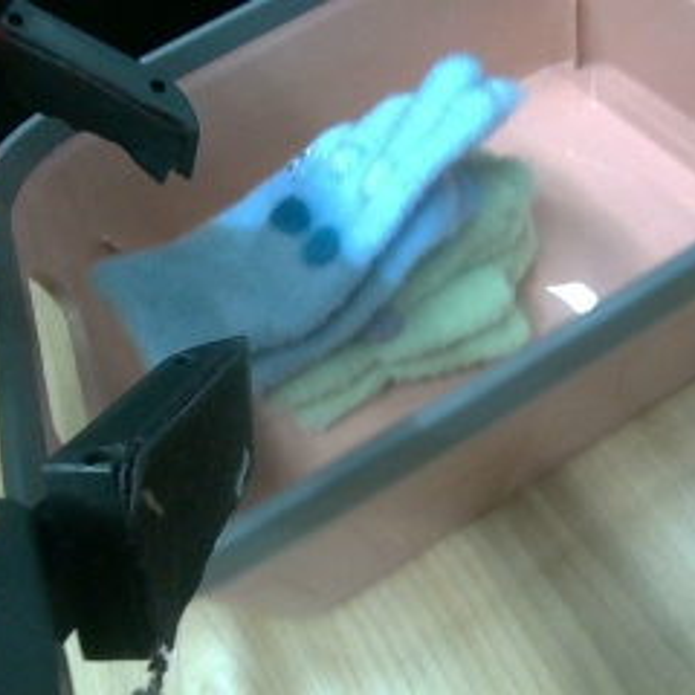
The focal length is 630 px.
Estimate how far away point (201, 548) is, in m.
0.076
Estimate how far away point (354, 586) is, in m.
0.192
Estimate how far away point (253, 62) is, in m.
0.247
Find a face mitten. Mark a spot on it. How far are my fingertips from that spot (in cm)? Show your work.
Where the fingertips would meet: at (483, 383), depth ≈ 11.2 cm
Face mitten: at (253, 279), depth ≈ 18.0 cm
Ahead = object depth − fingertip depth = 18.0 − 11.2 = 6.8 cm
Right of the fingertips ≈ -6.0 cm
Down from the fingertips ≈ -2.6 cm
Total distance = √(ahead² + right² + down²) = √(6.8² + (-6.0)² + (-2.6)²) = 9.4 cm
